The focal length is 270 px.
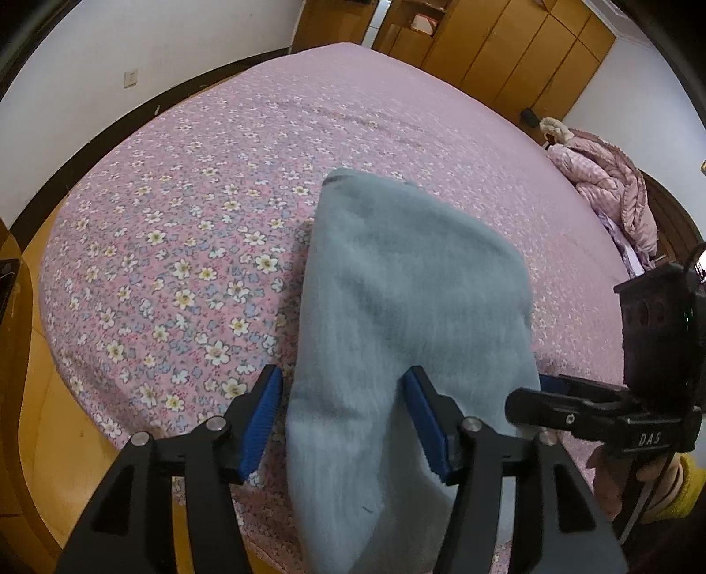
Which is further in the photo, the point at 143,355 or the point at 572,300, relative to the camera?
the point at 572,300

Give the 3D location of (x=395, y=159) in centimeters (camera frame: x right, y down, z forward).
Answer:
(4.9, -13.6, 22.8)

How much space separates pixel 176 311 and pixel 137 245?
0.160ft

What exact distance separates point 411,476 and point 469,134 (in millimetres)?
545

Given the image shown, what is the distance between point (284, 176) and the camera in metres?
0.17

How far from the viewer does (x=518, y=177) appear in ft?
1.28

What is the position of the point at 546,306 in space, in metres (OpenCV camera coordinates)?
(0.201, 0.003, 0.213)

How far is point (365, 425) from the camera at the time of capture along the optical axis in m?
0.10

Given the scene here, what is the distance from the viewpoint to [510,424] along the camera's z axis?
0.12 meters

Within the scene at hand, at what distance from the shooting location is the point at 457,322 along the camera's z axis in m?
0.12

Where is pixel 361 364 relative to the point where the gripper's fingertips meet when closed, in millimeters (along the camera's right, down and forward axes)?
(8, -10, -25)

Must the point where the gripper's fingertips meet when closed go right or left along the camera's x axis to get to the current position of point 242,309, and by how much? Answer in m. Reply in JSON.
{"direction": "left", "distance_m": 0.046}

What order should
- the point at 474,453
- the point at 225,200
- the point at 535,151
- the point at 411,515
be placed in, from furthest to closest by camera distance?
the point at 535,151 > the point at 225,200 > the point at 411,515 > the point at 474,453

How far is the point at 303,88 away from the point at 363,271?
31.5 cm

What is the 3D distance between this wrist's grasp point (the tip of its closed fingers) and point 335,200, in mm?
89

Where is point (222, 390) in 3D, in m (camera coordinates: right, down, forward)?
(-0.051, 0.036, 0.102)

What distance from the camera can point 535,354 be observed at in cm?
18.1

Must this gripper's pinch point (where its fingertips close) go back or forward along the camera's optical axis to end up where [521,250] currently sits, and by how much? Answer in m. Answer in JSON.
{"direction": "forward", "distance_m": 0.103}

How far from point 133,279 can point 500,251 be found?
0.21 m

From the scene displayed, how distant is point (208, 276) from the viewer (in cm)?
11.9

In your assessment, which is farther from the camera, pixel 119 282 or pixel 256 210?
pixel 256 210

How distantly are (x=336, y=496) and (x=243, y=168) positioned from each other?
19.2 centimetres

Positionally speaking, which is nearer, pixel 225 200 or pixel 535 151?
pixel 225 200

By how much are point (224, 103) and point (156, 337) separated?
0.800 ft

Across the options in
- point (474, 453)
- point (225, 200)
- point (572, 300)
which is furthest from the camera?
point (572, 300)

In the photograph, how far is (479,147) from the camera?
0.38m

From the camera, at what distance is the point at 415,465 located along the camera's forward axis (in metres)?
0.10
